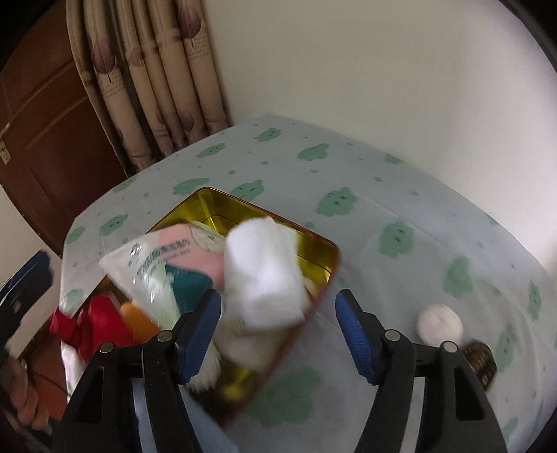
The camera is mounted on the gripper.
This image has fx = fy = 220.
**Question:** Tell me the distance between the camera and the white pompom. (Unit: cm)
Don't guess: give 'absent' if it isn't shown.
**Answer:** about 13.2 cm

